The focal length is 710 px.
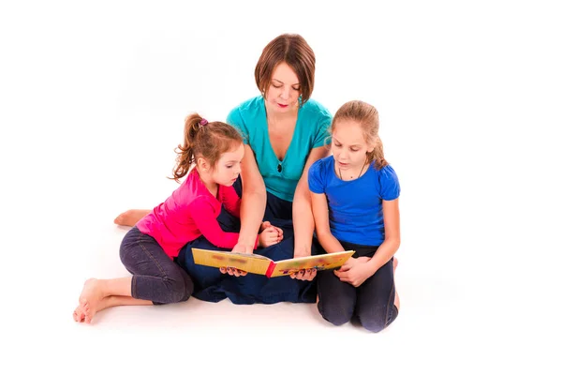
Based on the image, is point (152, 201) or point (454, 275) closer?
point (454, 275)

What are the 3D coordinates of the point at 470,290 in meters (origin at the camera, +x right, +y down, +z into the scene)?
(0.87, 0.47, 3.23)

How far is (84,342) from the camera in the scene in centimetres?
279

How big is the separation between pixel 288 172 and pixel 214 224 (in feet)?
1.66

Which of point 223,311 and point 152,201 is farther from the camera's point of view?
point 152,201

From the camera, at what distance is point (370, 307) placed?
292 centimetres

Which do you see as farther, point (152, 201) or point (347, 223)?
point (152, 201)

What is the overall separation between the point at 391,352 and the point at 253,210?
0.90m

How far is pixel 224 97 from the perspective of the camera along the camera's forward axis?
15.8ft

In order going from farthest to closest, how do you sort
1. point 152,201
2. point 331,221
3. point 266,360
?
point 152,201 → point 331,221 → point 266,360

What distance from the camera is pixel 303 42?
10.2 ft

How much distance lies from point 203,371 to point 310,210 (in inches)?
36.2

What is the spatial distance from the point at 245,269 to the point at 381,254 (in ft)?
1.93

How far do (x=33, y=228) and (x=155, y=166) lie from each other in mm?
931

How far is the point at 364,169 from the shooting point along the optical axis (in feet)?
10.1

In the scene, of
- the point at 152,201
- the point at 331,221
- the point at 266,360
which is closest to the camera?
the point at 266,360

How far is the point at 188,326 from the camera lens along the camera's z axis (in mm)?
2930

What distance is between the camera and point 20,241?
3500 millimetres

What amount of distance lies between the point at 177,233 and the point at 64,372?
32.0 inches

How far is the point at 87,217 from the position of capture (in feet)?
12.3

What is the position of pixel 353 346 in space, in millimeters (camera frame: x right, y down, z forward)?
(291, 636, 2836)

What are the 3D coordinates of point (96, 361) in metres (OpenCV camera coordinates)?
(-0.70, 0.66, 2.69)

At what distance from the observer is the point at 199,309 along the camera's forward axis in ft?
10.0
